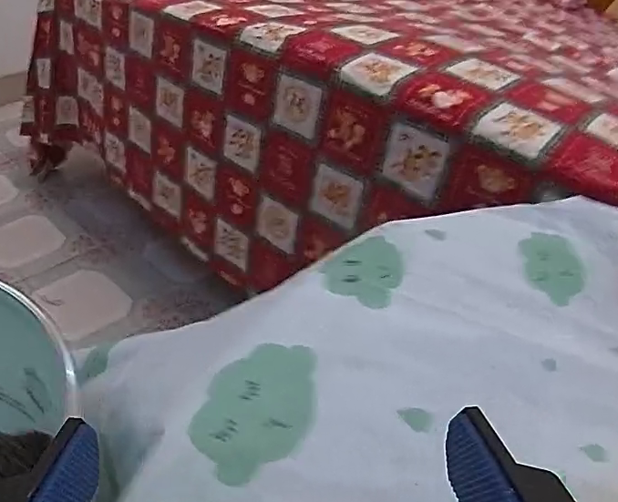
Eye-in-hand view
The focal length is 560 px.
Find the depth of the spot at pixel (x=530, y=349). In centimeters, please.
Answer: 25.8
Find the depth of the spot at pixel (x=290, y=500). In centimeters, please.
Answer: 17.7
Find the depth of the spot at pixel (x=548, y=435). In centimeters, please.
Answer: 21.8
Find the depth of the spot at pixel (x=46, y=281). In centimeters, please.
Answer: 115.0
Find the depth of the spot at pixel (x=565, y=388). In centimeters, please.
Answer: 24.2
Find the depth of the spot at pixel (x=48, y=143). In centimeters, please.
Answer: 130.1
